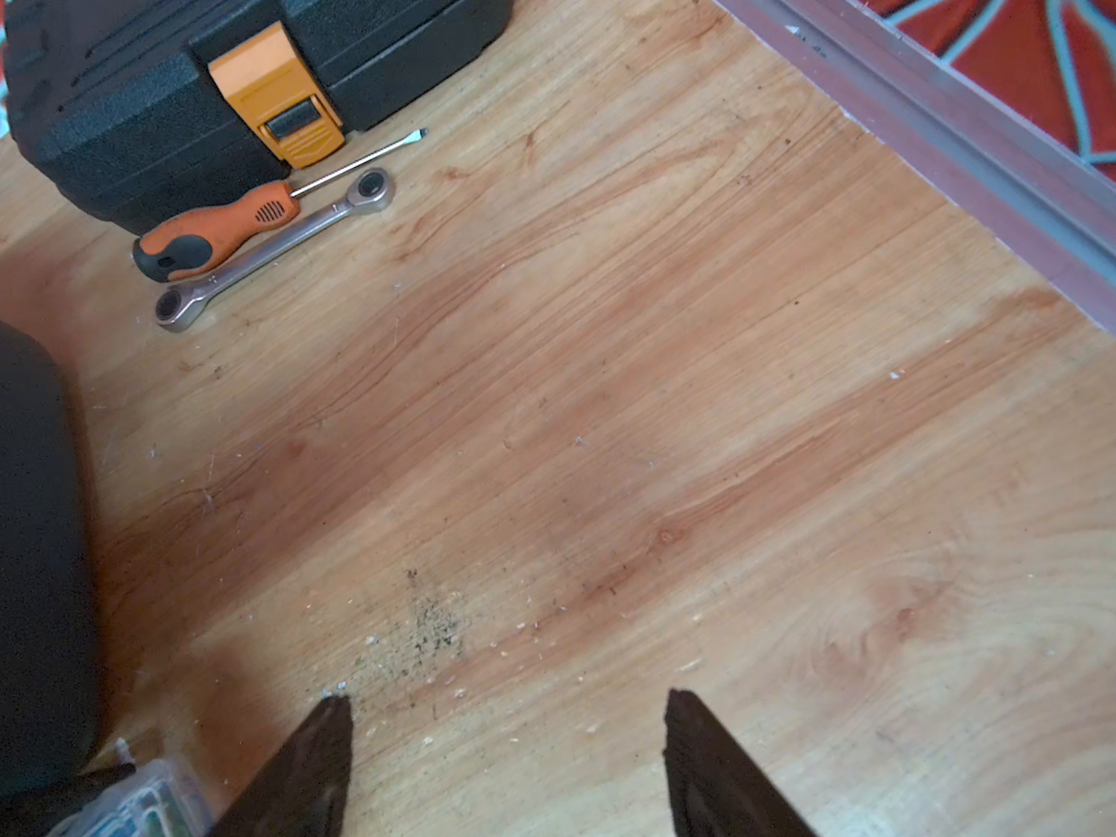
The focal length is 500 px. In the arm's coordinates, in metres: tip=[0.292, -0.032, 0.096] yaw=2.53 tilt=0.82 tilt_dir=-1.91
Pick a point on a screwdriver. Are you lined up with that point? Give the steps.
Screwdriver: pixel (194, 240)
Where the gripper would land if it went straight down: (580, 675)
Offset right in the image ≈ -0.180 m
Offset up in the image ≈ 0.179 m
Image right, in the arm's axes = (cos(yaw), sin(yaw)) = (cos(2.53), sin(2.53)) = (-0.819, 0.574)
Image up, in the arm's axes = (-sin(yaw), cos(yaw)) = (-0.574, -0.819)
Move = offset right · image right + offset up · image up = -0.180 · (-0.819, 0.574) + 0.179 · (-0.574, -0.819) = (0.045, -0.250) m
New position = tip + move = (0.292, -0.032) + (0.045, -0.250) = (0.337, -0.282) m
Length of the move = √(0.045² + (-0.250)²) = 0.254 m
Lined up (within 0.02 m)? 0.254 ≥ 0.02, so no
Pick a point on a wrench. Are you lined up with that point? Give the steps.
Wrench: pixel (185, 299)
Where the gripper would land if it went straight down: (580, 675)
Offset right in the image ≈ -0.194 m
Offset up in the image ≈ 0.157 m
Image right, in the arm's axes = (cos(yaw), sin(yaw)) = (cos(2.53), sin(2.53)) = (-0.819, 0.574)
Image up, in the arm's axes = (-sin(yaw), cos(yaw)) = (-0.574, -0.819)
Move = offset right · image right + offset up · image up = -0.194 · (-0.819, 0.574) + 0.157 · (-0.574, -0.819) = (0.069, -0.240) m
New position = tip + move = (0.292, -0.032) + (0.069, -0.240) = (0.361, -0.272) m
Length of the move = √(0.069² + (-0.240)²) = 0.250 m
Lined up (within 0.02 m)? 0.250 ≥ 0.02, so no
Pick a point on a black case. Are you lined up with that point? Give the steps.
Black case: pixel (125, 122)
Where the gripper would land if it went straight down: (580, 675)
Offset right in the image ≈ -0.182 m
Offset up in the image ≈ 0.205 m
Image right, in the arm's axes = (cos(yaw), sin(yaw)) = (cos(2.53), sin(2.53)) = (-0.819, 0.574)
Image up, in the arm's axes = (-sin(yaw), cos(yaw)) = (-0.574, -0.819)
Move = offset right · image right + offset up · image up = -0.182 · (-0.819, 0.574) + 0.205 · (-0.574, -0.819) = (0.031, -0.272) m
New position = tip + move = (0.292, -0.032) + (0.031, -0.272) = (0.323, -0.304) m
Length of the move = √(0.031² + (-0.272)²) = 0.274 m
Lined up (within 0.02 m)? 0.274 ≥ 0.02, so no
